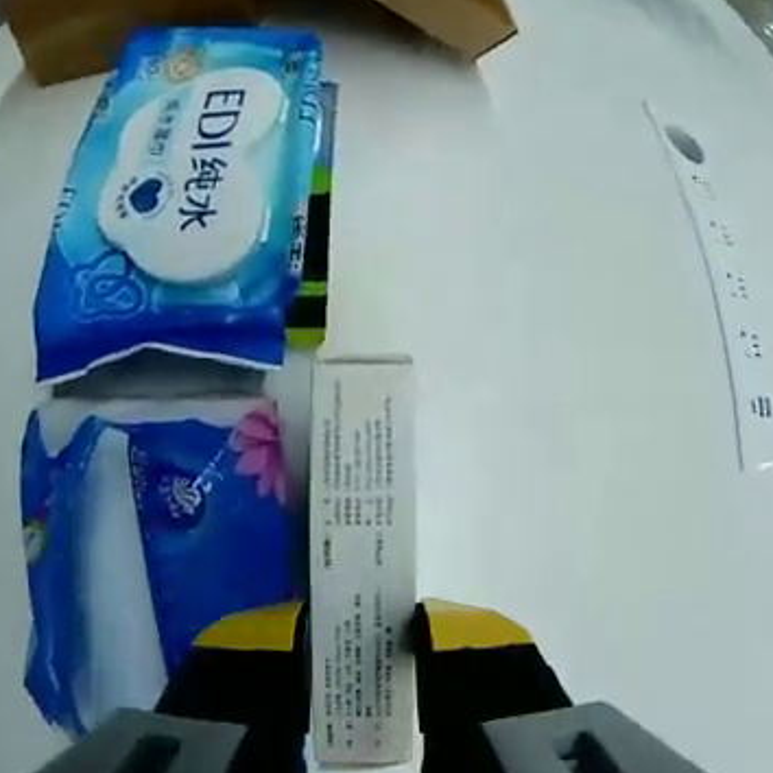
Edge to edge, how wide is the white label seen at (x=363, y=398)? Roughly is fine.
Probably around 26mm.

What depth does the camera see the white label seen at (x=363, y=398) at? Roughly is fine.
I'd estimate 124mm.

What's the depth to the blue soft pack seen at (x=177, y=234)? Roughly is fine.
Maybe 154mm.

